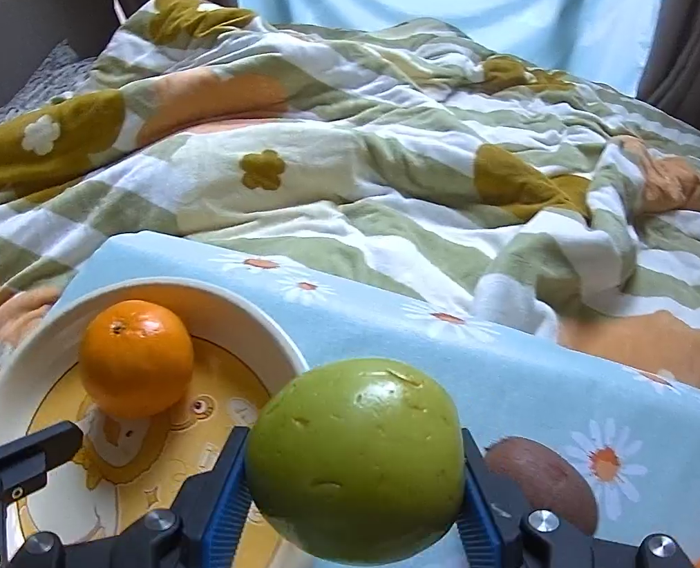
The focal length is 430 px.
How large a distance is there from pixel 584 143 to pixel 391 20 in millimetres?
804

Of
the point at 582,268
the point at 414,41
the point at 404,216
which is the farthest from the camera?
the point at 414,41

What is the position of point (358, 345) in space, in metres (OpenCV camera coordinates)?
(0.005, 0.033, 0.225)

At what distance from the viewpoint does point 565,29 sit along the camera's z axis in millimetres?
1001

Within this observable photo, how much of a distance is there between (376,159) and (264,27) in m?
0.42

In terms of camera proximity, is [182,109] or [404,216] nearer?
[404,216]

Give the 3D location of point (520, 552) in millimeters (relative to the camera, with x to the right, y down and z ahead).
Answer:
(32, 48, 61)

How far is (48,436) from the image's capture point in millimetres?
113

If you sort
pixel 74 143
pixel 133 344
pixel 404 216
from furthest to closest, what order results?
1. pixel 74 143
2. pixel 404 216
3. pixel 133 344

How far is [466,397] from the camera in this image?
204 millimetres

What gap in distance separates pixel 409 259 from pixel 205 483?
0.40 metres

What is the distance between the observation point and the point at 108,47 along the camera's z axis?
724mm

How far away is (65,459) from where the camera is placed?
0.12m

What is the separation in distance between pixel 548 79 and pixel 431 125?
476mm

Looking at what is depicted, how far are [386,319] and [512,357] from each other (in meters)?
0.07

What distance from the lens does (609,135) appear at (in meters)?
0.69

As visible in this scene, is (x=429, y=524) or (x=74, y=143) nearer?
(x=429, y=524)

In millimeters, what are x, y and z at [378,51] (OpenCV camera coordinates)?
(58, -481, 777)

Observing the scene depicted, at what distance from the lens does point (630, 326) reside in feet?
1.35

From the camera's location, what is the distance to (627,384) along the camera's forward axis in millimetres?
205

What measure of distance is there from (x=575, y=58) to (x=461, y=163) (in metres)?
0.92

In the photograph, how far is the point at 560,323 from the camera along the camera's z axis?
0.39 meters

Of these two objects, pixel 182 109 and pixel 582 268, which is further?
pixel 182 109
